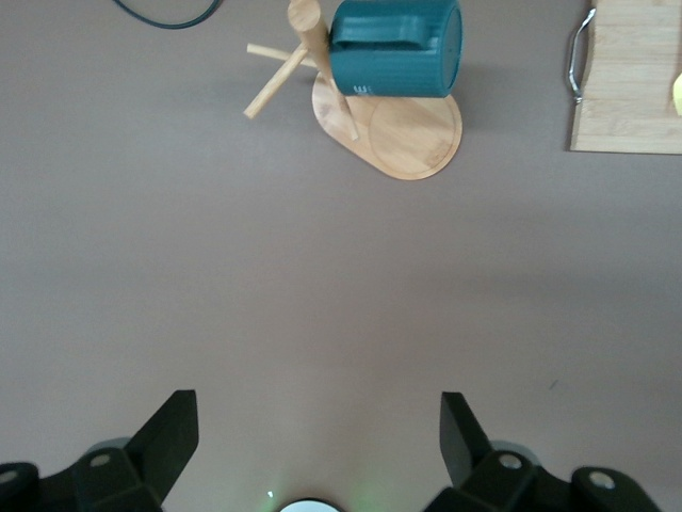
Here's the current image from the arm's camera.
Depth comparison of the spot at x=261, y=117 and the cup at x=396, y=47: the farther is the spot at x=261, y=117.
Depth comparison of the spot at x=457, y=460 and the spot at x=505, y=229: the farther is the spot at x=505, y=229.
The depth of the spot at x=61, y=437 is 29.0 inches.
